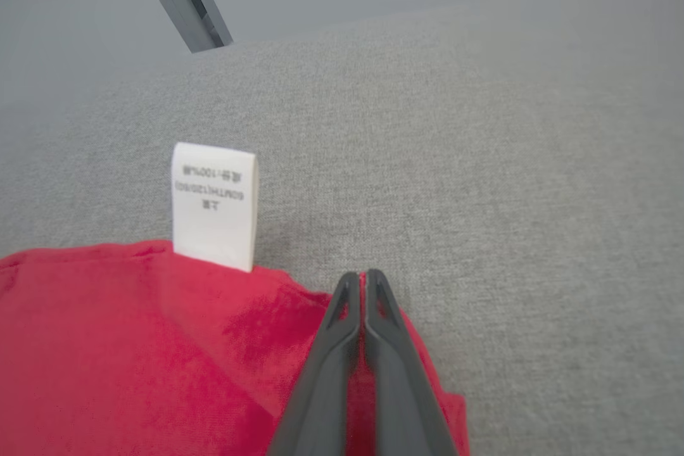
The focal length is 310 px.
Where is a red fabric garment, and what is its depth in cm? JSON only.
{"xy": [132, 347], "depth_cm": 10.2}
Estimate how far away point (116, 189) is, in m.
0.145
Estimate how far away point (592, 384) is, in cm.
8.1
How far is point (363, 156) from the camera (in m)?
0.130
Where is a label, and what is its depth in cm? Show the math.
Location: (216, 179)
Endpoints: (209, 261), (217, 147)
Span in the image = √((217 - 209)² + (261 - 147)²) = 114 px
Physical span ≈ 3.6 cm
Distance = focal length × physical span / span in the image = 310 × 3.6 / 114 = 9.8 cm
